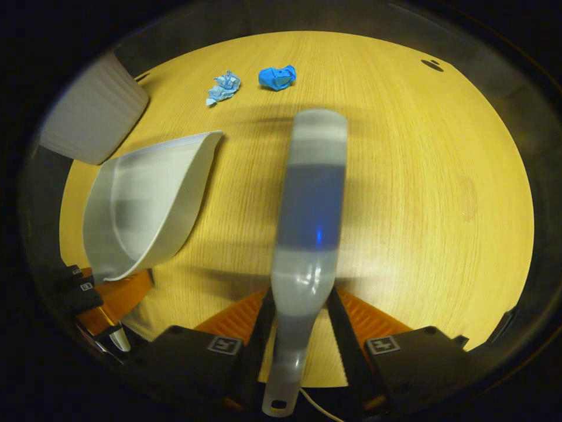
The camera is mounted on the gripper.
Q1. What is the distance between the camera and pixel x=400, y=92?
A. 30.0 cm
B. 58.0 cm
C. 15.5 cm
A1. C. 15.5 cm

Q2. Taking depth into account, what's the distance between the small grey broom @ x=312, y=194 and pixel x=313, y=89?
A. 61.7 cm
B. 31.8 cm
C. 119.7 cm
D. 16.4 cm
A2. D. 16.4 cm

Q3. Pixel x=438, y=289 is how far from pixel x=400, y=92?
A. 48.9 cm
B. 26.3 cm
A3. B. 26.3 cm

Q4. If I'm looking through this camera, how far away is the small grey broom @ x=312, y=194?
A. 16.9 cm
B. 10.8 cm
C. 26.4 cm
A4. B. 10.8 cm

